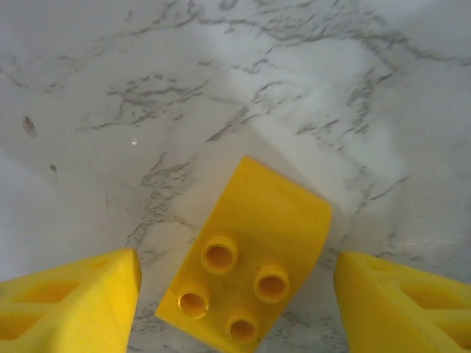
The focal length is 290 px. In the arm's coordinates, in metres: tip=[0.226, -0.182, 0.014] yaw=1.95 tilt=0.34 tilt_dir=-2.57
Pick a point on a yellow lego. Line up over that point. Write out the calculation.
Yellow lego: pixel (254, 253)
Going straight down, the gripper lands at: (237, 264)
Error right in the image ~ 0.005 m
Error up in the image ~ 0.011 m
Image right, in the arm's axes = (cos(yaw), sin(yaw)) = (cos(1.95), sin(1.95)) = (-0.370, 0.929)
Image up, in the arm's axes = (-sin(yaw), cos(yaw)) = (-0.929, -0.370)
Move = error right * image right + error up * image up = 0.005 * (-0.370, 0.929) + 0.011 * (-0.929, -0.370) = (-0.012, 0.001) m
Goal = tip + move = (0.226, -0.182) + (-0.012, 0.001) = (0.214, -0.181) m
Length of the move = sqrt((-0.012)**2 + 0.001**2) = 0.012 m
Lined up before the move (within 0.02 m)? 0.012 < 0.02, so yes
